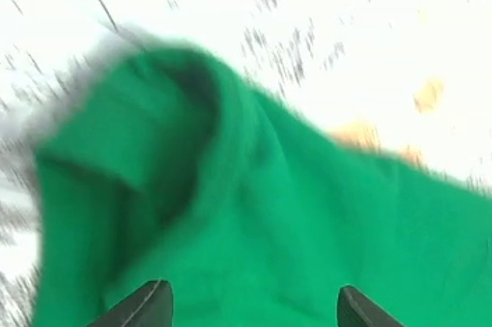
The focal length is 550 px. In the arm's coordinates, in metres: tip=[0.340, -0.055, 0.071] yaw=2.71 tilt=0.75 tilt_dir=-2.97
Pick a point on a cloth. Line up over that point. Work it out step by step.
Cloth: at (183, 178)
Going straight down, the gripper lands at: (176, 241)
Gap right in the picture: about 0.008 m
Gap up in the picture: about 0.019 m
Picture right, in the arm's axes = (cos(yaw), sin(yaw)) = (cos(2.71), sin(2.71)) = (-0.908, 0.418)
Picture up, in the arm's axes = (-sin(yaw), cos(yaw)) = (-0.418, -0.908)
Move = gap right * picture right + gap up * picture up = 0.008 * (-0.908, 0.418) + 0.019 * (-0.418, -0.908) = (-0.015, -0.014) m
Goal = tip + move = (0.340, -0.055) + (-0.015, -0.014) = (0.325, -0.069) m
Distance to move = sqrt((-0.015)^2 + (-0.014)^2) = 0.021 m
Lined up already (within 0.02 m)? 0.021 >= 0.02, so no
